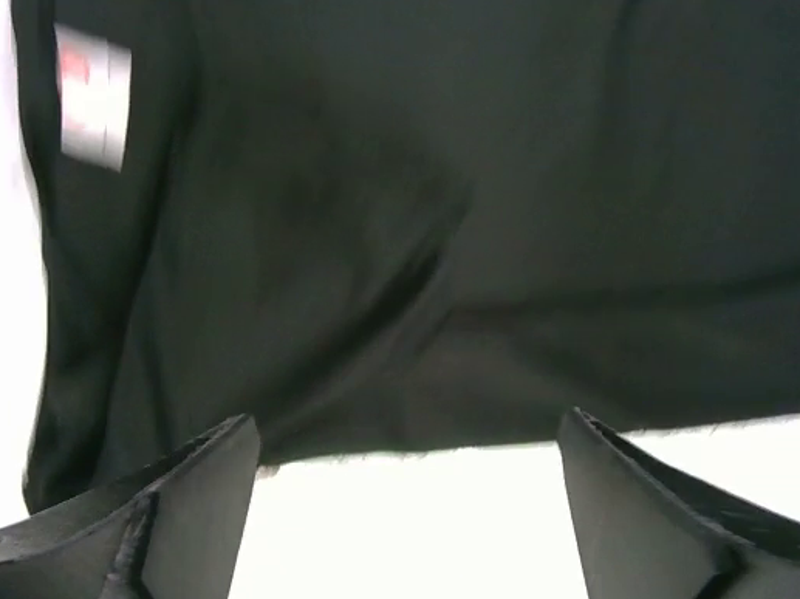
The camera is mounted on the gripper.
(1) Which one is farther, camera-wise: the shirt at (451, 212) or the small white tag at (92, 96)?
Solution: My answer is the shirt.
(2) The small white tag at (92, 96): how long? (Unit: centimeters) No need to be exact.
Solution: Approximately 5 cm.
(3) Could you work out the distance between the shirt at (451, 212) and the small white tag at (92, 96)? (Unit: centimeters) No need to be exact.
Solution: I'd say 17 cm.
